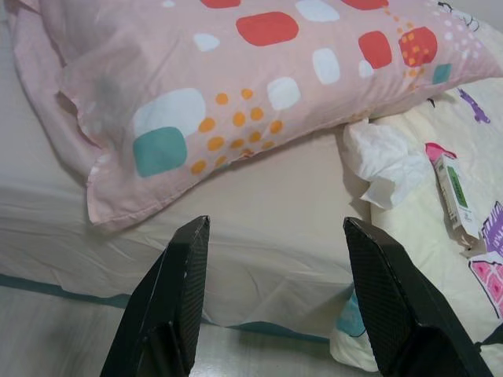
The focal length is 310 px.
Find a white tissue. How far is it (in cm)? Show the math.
Pixel: (378, 153)
Endpoints: (344, 132), (411, 191)
Span in the image = sqrt((411 - 344)^2 + (191 - 132)^2) = 89 px
True span: about 12.2 cm
Distance from the camera = focal length * true span / span in the image = 310 * 12.2 / 89 = 42.5 cm
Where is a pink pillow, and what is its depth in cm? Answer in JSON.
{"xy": [184, 88], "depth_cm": 29.1}
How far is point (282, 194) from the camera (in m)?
0.400
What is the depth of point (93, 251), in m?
0.376
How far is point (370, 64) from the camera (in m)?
0.387
